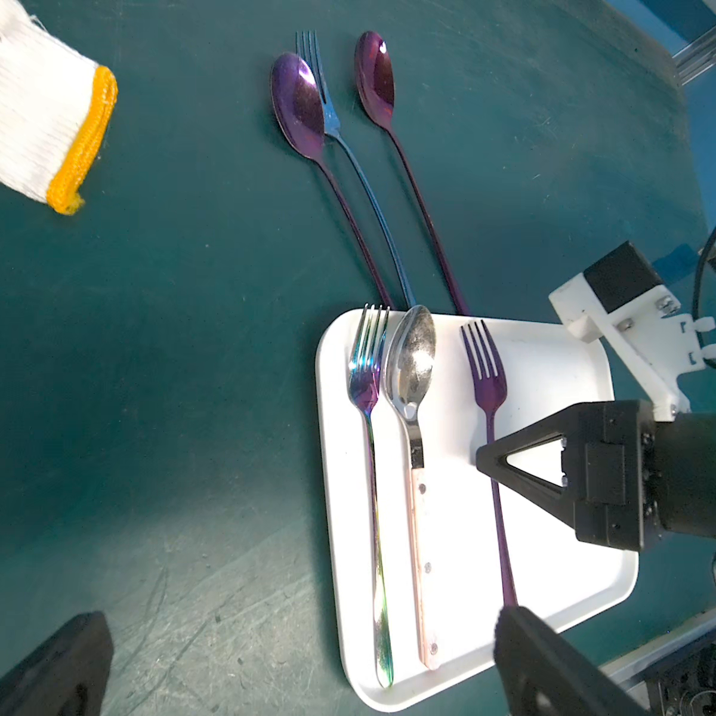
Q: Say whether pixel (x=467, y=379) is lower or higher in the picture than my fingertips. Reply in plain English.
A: Pixel (x=467, y=379) is higher in the picture.
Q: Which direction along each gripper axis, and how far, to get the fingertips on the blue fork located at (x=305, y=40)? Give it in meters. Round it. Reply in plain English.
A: Roughly 0.00 m left, 0.15 m up and 0.28 m forward.
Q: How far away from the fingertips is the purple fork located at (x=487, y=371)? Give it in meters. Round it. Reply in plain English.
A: Roughly 0.25 m.
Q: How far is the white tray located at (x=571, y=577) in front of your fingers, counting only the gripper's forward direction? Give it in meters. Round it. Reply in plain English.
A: 0.15 m along the approach axis.
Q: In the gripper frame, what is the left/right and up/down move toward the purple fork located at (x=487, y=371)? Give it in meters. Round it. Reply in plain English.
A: The in-plane displacement from the gripper axis to the purple fork located at (x=487, y=371) amounts to 0.13 m right and 0.04 m down.
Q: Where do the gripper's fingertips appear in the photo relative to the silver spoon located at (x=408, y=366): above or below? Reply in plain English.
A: The gripper's fingertips appear below the silver spoon located at (x=408, y=366) in the photo.
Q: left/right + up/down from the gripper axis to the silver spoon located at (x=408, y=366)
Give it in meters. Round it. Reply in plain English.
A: The in-plane displacement from the gripper axis to the silver spoon located at (x=408, y=366) amounts to 0.06 m right and 0.02 m down.
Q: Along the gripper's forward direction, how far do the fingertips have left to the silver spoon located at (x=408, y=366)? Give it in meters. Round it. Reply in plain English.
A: 0.16 m or so.
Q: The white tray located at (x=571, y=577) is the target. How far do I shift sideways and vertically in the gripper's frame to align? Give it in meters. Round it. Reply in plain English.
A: To center the white tray located at (x=571, y=577) on the tool axis, the gripper moves 0.21 m right and 0.19 m down.
